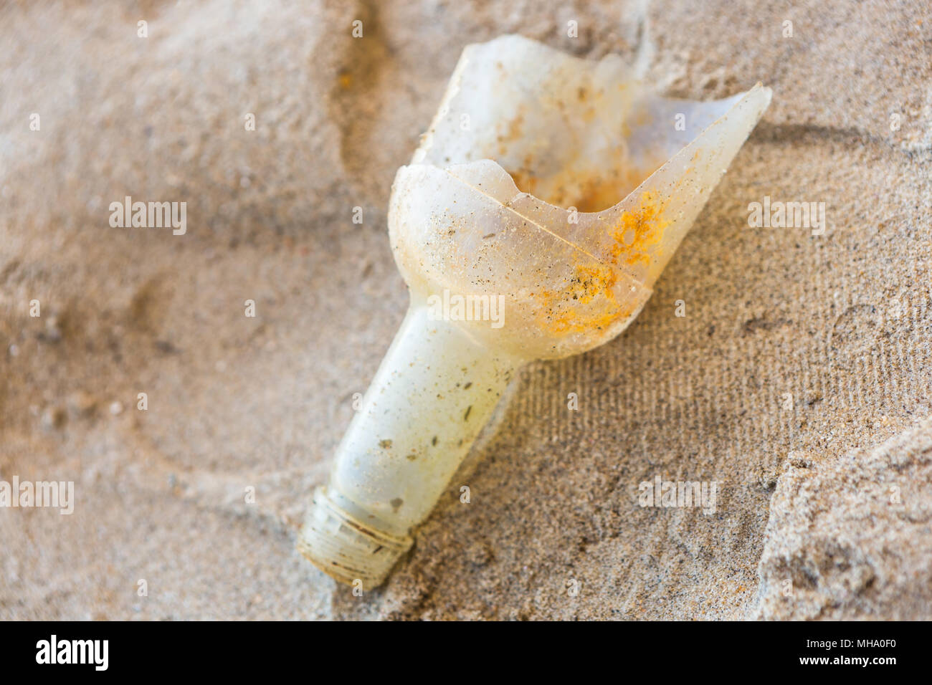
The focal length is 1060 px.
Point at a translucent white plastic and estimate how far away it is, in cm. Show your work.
Location: (511, 263)
Edges: (317, 564), (634, 80)
Apparent size = √((634 - 317)² + (564 - 80)²) = 579 px
Real size ≈ 15.0 cm
Distance = focal length · real size / apparent size = 1060 · 15.0 / 579 = 27.5 cm
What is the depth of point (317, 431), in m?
0.307
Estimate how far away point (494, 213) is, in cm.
25.1
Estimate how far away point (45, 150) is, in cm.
32.5
